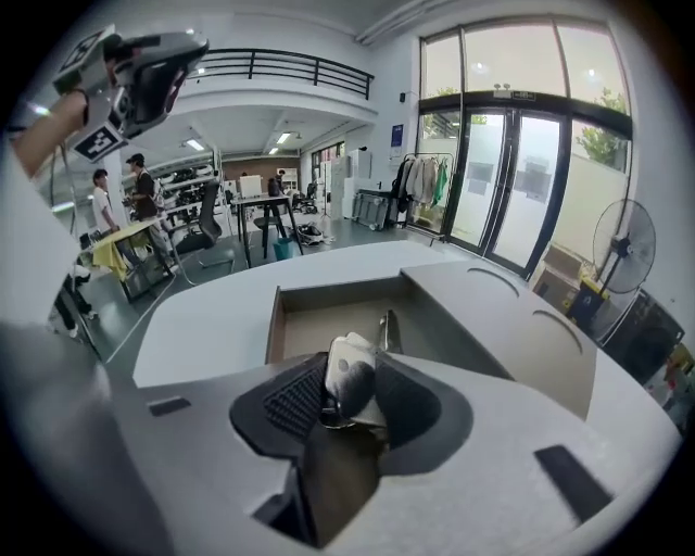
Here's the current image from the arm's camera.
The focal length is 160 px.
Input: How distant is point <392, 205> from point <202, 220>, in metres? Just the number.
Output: 3.20
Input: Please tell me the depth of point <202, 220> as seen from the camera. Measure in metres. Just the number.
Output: 1.15
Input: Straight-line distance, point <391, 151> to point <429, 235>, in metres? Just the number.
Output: 1.93
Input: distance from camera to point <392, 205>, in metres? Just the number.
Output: 3.22
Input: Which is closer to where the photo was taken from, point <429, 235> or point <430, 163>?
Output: point <430, 163>
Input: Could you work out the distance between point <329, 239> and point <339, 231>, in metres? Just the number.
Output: 0.56
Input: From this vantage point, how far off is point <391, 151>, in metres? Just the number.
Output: 2.89
